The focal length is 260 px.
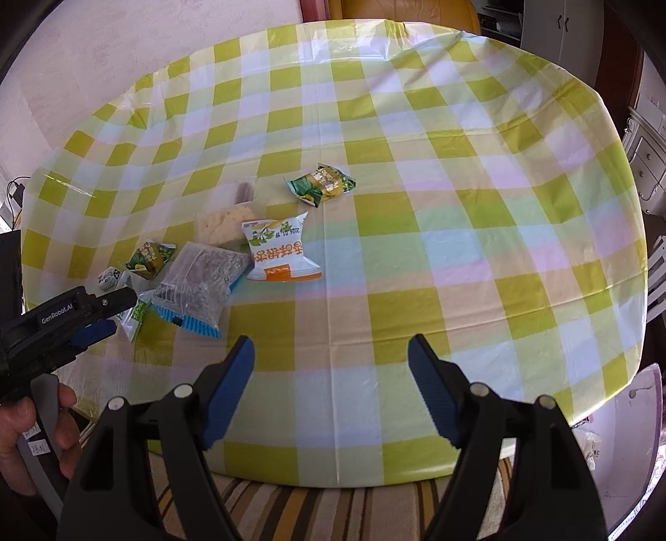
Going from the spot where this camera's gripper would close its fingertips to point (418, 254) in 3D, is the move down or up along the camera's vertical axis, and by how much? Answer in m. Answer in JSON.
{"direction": "up", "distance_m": 0.053}

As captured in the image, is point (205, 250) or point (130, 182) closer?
point (205, 250)

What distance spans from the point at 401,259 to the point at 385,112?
0.259 m

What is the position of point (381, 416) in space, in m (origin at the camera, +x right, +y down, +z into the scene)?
(0.033, 0.095, 0.150)

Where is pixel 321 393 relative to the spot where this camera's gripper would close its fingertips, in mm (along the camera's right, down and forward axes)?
(-9, 45, 33)

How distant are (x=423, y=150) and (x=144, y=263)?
0.343 metres

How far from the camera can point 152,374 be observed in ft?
0.580

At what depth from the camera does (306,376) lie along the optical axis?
0.556ft

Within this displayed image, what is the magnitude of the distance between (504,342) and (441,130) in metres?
0.279

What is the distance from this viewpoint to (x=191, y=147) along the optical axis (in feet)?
1.168

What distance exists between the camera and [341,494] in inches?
4.90

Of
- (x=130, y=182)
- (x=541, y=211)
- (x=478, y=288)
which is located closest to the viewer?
(x=478, y=288)

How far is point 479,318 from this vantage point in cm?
17.4

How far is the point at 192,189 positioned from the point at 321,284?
240mm

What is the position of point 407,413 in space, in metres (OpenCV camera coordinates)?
(0.051, 0.093, 0.148)

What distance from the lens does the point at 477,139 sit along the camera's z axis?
0.887ft

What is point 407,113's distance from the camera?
1.025 feet

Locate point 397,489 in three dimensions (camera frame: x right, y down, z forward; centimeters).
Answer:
(4.4, 14.4, 12.3)

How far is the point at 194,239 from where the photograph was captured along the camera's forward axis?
249mm

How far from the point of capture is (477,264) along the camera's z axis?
0.650 feet

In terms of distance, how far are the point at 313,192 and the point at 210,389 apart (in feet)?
0.658

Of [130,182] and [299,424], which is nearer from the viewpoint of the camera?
[299,424]

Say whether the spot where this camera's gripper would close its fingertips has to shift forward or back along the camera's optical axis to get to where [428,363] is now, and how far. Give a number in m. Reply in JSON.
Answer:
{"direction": "back", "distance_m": 0.040}

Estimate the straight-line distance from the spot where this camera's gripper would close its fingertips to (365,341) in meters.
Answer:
0.055

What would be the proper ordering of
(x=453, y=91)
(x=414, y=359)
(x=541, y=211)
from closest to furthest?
(x=414, y=359), (x=541, y=211), (x=453, y=91)

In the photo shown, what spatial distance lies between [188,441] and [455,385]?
0.273ft
